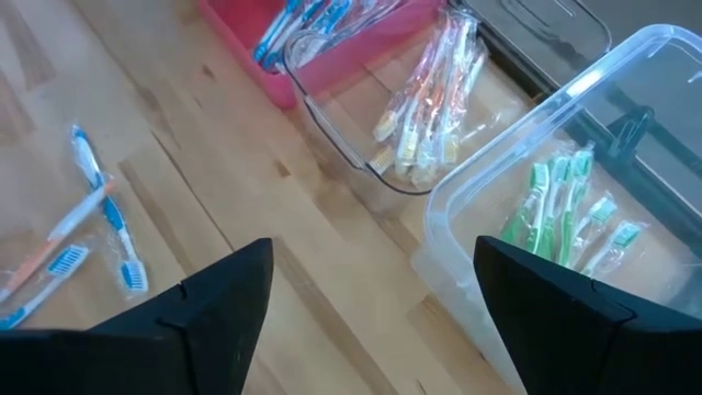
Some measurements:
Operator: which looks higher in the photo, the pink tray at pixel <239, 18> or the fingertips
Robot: The pink tray at pixel <239, 18>
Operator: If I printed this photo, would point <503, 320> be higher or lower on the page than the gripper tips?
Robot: Lower
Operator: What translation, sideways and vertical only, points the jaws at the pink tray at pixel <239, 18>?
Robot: Left 14.0 cm, then up 10.3 cm
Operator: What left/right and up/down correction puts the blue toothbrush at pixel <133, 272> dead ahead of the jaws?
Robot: Left 19.8 cm, then down 11.6 cm
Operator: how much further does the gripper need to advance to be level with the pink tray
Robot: Approximately 36.7 cm
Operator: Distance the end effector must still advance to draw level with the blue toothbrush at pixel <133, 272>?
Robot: Approximately 16.8 cm
